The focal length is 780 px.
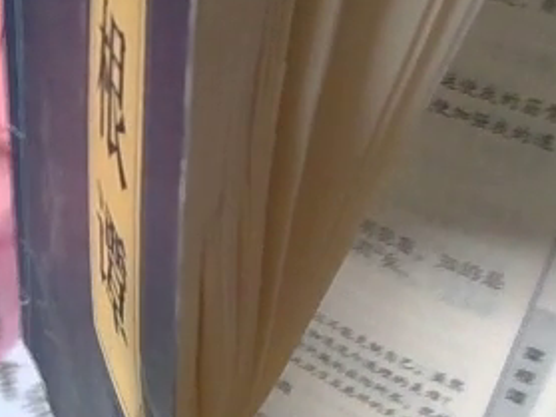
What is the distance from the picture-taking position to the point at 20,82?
0.154 m

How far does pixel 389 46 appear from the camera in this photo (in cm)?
7.7

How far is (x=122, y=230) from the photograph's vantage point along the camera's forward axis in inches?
3.24

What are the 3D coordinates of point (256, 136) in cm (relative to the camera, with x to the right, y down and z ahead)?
(-0.2, -0.6, 6.8)

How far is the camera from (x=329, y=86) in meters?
0.076

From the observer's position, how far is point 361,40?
7.6cm

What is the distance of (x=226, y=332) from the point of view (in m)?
0.075

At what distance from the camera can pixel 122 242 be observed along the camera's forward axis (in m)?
0.083

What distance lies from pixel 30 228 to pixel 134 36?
0.109 m

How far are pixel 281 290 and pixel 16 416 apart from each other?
0.264 meters

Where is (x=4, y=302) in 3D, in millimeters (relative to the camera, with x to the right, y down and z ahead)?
(-108, 37, 299)

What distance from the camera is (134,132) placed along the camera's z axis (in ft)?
0.243

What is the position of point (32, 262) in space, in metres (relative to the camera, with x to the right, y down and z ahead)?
(-0.056, 0.012, 0.173)

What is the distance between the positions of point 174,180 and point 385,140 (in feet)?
0.081

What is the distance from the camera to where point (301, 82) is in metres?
0.071
